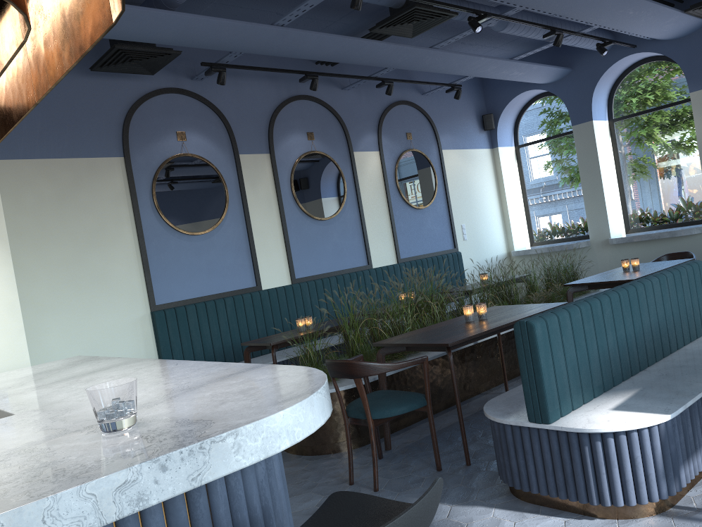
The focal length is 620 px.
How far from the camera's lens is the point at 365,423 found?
3.74 metres

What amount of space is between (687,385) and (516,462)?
3.19ft

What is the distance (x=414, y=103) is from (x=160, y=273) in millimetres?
4566

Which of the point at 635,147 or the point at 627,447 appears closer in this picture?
the point at 627,447

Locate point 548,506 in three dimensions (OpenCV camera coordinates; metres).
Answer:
(0.98, 1.20, 3.08)

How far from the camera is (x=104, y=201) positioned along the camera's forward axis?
5.93 metres

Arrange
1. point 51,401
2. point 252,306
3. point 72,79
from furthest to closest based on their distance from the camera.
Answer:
point 252,306
point 72,79
point 51,401

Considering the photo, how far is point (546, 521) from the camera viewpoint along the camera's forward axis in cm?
294

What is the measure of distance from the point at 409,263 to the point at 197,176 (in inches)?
126

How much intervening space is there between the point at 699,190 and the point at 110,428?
883cm

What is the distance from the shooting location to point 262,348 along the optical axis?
564 cm

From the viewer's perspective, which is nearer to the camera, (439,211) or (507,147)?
(439,211)

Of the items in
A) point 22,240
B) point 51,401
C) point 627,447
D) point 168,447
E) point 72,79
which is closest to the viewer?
point 168,447

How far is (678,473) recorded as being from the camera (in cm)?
284

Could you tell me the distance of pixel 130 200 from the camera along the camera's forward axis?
6.10 metres

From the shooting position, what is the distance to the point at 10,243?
5365 millimetres

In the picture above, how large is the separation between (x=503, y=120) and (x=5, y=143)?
724cm

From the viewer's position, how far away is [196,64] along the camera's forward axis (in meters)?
6.72

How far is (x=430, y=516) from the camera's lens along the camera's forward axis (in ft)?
3.80

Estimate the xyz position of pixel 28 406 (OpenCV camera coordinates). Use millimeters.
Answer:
(-994, 442, 1929)

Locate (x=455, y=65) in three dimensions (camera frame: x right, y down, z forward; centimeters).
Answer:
(124, -236, 742)

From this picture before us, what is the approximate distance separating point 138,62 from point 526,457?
15.5ft

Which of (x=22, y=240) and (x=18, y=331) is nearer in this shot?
(x=18, y=331)
